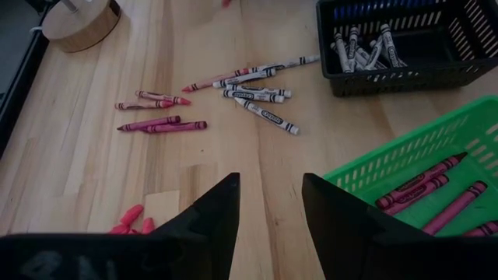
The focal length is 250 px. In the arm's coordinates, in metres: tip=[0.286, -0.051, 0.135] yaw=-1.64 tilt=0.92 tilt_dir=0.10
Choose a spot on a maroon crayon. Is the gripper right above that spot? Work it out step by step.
Maroon crayon: at (448, 163)
Where the gripper would land: (297, 242)
Offset right in the picture ≈ 0.136 m
Offset up in the picture ≈ 0.056 m
Picture right, in the arm's axes = (cos(yaw), sin(yaw)) = (cos(-1.64), sin(-1.64)) = (-0.069, -0.998)
Picture up, in the arm's axes = (-sin(yaw), cos(yaw)) = (0.998, -0.069)
Move = offset right × picture right + offset up × picture up = 0.136 × (-0.069, -0.998) + 0.056 × (0.998, -0.069) = (0.047, -0.140) m
New position = tip + move = (0.286, -0.051) + (0.047, -0.140) = (0.333, -0.191) m
Length of the move = √(0.047² + (-0.140)²) = 0.148 m
Lined up (within 0.02 m)? 0.148 ≥ 0.02, so no
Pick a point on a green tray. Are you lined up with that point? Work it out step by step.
Green tray: at (462, 131)
Where the gripper would land: (297, 242)
Offset right in the picture ≈ 0.149 m
Offset up in the picture ≈ 0.076 m
Picture right, in the arm's axes = (cos(yaw), sin(yaw)) = (cos(-1.64), sin(-1.64)) = (-0.069, -0.998)
Picture up, in the arm's axes = (-sin(yaw), cos(yaw)) = (0.998, -0.069)
Move = offset right × picture right + offset up × picture up = 0.149 × (-0.069, -0.998) + 0.076 × (0.998, -0.069) = (0.066, -0.154) m
New position = tip + move = (0.286, -0.051) + (0.066, -0.154) = (0.352, -0.205) m
Length of the move = √(0.066² + (-0.154)²) = 0.168 m
Lined up (within 0.02 m)? 0.168 ≥ 0.02, so no
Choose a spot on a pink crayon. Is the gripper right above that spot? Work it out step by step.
Pink crayon: at (476, 189)
Where the gripper would land: (297, 242)
Offset right in the picture ≈ 0.149 m
Offset up in the picture ≈ 0.031 m
Picture right, in the arm's axes = (cos(yaw), sin(yaw)) = (cos(-1.64), sin(-1.64)) = (-0.069, -0.998)
Picture up, in the arm's axes = (-sin(yaw), cos(yaw)) = (0.998, -0.069)
Move = offset right × picture right + offset up × picture up = 0.149 × (-0.069, -0.998) + 0.031 × (0.998, -0.069) = (0.021, -0.151) m
New position = tip + move = (0.286, -0.051) + (0.021, -0.151) = (0.307, -0.202) m
Length of the move = √(0.021² + (-0.151)²) = 0.152 m
Lined up (within 0.02 m)? 0.152 ≥ 0.02, so no
